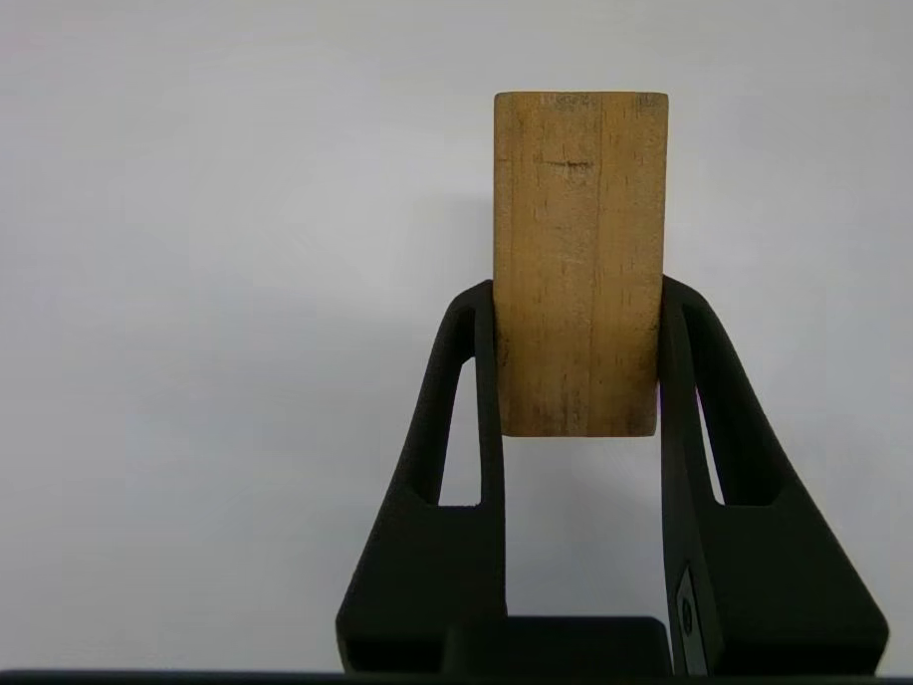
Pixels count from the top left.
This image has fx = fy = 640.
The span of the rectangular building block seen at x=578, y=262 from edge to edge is 3.2 cm.
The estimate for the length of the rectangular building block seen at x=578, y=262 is 6.5 cm.
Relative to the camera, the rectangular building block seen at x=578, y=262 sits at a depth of 12.1 cm.
